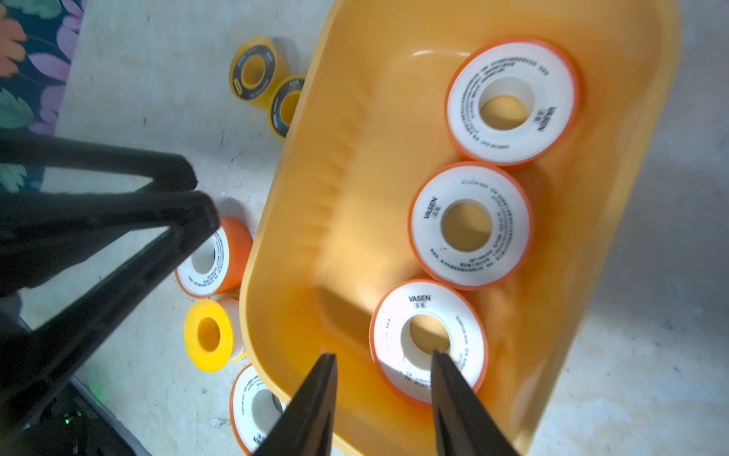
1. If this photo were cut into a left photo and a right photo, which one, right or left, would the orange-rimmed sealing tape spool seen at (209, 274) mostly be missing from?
Right.
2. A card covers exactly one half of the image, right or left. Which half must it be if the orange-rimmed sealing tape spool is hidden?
Left.
